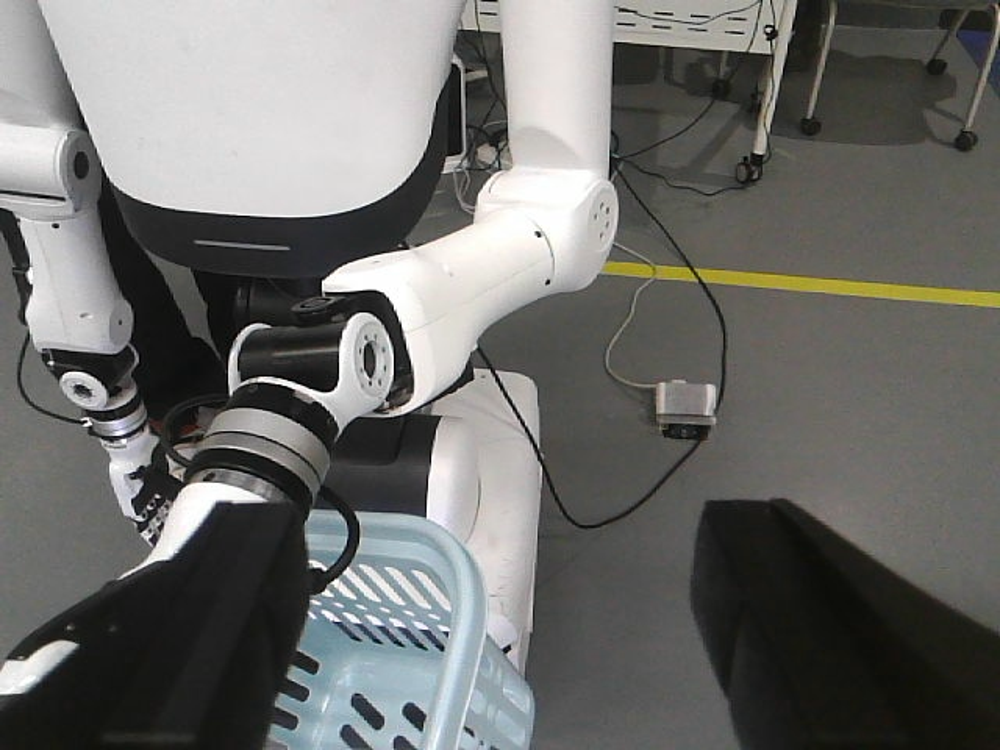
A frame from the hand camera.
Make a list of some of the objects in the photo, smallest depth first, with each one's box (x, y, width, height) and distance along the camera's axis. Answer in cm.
- light green plastic basket: [269, 511, 265, 239]; 55.6 cm
- white power adapter: [655, 380, 62, 61]; 149.9 cm

